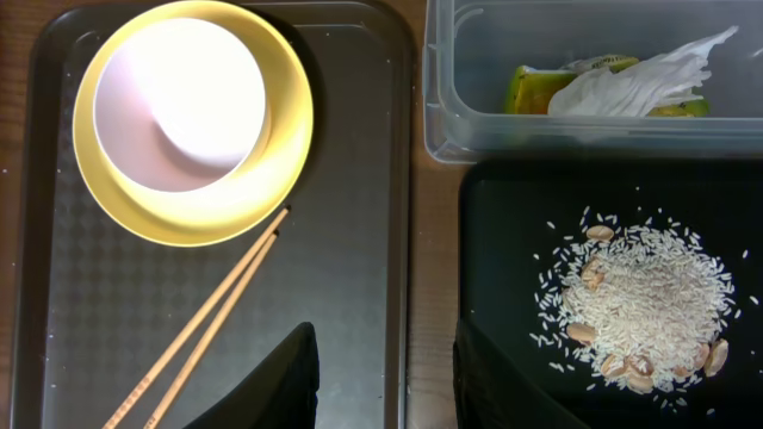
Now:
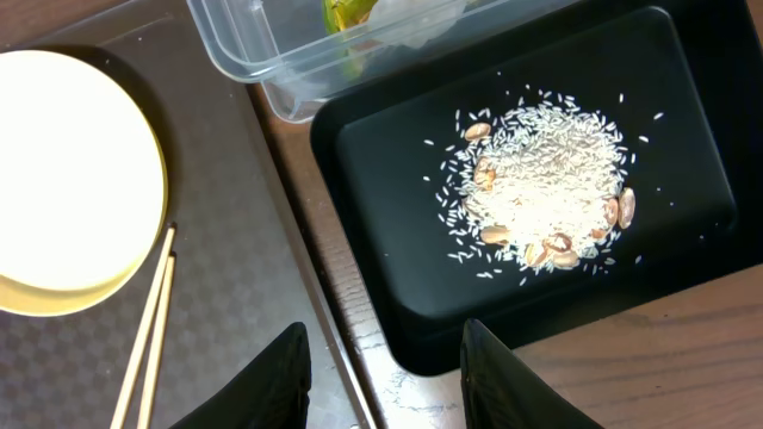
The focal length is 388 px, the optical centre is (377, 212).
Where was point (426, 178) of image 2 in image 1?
[536, 255]
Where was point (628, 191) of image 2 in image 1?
[724, 343]
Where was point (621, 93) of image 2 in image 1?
[747, 250]
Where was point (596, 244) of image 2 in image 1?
[674, 381]
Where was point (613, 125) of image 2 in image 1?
[728, 276]
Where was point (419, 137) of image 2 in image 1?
[544, 217]
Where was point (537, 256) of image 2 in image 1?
[613, 369]
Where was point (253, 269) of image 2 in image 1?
[344, 276]
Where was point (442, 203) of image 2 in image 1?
[543, 284]
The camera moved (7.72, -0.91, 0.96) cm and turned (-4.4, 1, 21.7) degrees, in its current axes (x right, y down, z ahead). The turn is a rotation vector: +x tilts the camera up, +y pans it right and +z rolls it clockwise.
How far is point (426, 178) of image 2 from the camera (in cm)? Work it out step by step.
Same point in image 1: (536, 255)
Lens distortion: small
Without the rotation = (536, 255) rotated by (4.4, -1, -21.7) degrees = (527, 166)
Disparity in x = 527 - 426 = 101 px
Pixels from centre = 527 - 377 = 150 px
Depth = (focal length * move right - pixels from centre * move ahead) / disparity = (388 * 7.72 - 150 * 0.96) / 101 = (2995.36 - 144) / 101 = 2851.36 / 101 = 28.2 cm
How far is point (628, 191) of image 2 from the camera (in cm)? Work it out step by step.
Same point in image 1: (724, 343)
Lens distortion: small
Without the rotation = (724, 343) rotated by (4.4, -1, -21.7) degrees = (727, 178)
Disparity in x = 727 - 628 = 99 px
Pixels from centre = 727 - 377 = 350 px
Depth = (focal length * move right - pixels from centre * move ahead) / disparity = (388 * 7.72 - 350 * 0.96) / 99 = (2995.36 - 336) / 99 = 2659.36 / 99 = 26.9 cm
